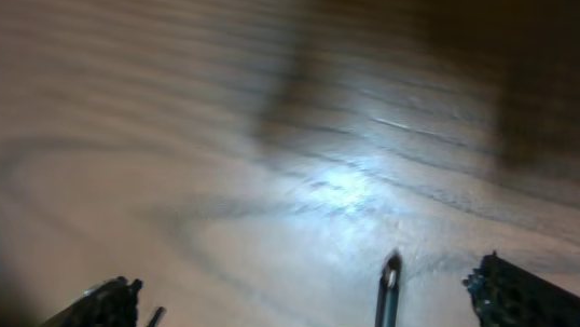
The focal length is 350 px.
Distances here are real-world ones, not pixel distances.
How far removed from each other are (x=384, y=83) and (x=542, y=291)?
71 mm

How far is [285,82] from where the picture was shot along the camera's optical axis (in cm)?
12.3

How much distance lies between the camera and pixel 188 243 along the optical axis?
171 mm

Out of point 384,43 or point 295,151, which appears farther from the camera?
point 295,151

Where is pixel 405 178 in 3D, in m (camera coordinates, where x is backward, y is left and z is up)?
(-0.123, -0.041, -0.005)

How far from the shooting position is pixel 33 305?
24.9 centimetres

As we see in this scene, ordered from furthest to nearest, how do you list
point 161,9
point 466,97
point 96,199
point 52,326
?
1. point 96,199
2. point 161,9
3. point 466,97
4. point 52,326

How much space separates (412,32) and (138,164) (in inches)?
4.98

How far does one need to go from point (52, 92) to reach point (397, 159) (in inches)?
6.09

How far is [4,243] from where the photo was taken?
0.746 feet

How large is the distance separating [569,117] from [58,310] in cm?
30.3

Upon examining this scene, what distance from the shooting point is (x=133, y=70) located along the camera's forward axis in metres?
0.142

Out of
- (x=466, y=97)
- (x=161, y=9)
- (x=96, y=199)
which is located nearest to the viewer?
(x=466, y=97)

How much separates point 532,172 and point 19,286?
0.311m

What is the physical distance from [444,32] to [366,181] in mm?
55

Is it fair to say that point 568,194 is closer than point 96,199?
Yes

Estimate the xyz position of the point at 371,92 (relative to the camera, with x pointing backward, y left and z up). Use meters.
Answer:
(-0.115, -0.027, 0.023)

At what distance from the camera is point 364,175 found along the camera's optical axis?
0.127 metres

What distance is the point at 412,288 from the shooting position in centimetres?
13.9

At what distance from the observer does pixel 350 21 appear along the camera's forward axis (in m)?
0.109

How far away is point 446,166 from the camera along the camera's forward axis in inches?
4.58

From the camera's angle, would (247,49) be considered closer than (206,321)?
Yes

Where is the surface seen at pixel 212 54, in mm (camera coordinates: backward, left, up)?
(-128, 28, 39)
